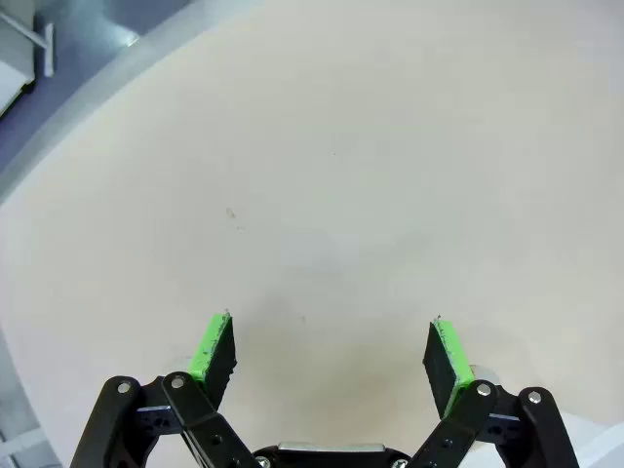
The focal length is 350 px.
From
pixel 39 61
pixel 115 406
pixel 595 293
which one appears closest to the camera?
pixel 115 406

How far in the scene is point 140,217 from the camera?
9.45 inches

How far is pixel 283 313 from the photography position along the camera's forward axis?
22.9cm

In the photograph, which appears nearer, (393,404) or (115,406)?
(115,406)

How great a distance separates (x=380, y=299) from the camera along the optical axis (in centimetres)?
22.4

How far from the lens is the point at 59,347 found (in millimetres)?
241

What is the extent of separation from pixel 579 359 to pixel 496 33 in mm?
258

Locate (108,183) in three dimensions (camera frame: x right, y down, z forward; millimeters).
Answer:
(-152, -45, 244)

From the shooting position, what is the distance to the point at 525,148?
0.21 metres

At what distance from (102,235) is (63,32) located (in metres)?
1.33

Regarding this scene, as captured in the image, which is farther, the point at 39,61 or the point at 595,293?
the point at 39,61

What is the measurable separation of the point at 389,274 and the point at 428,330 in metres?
0.04

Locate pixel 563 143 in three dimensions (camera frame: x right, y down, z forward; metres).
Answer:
(0.192, -0.073, 0.207)

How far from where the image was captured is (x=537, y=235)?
208 millimetres

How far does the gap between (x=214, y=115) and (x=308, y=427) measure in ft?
0.76

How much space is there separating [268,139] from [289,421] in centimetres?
19.5

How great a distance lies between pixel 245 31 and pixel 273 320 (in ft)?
0.71

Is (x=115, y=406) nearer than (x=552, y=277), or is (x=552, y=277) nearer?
(x=115, y=406)

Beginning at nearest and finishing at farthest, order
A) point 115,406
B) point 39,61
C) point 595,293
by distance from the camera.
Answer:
point 115,406
point 595,293
point 39,61

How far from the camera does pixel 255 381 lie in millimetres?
228

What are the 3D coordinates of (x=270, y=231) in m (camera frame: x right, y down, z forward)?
(-0.022, -0.007, 0.231)

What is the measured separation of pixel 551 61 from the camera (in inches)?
8.22

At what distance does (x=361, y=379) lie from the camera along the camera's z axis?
0.22 metres
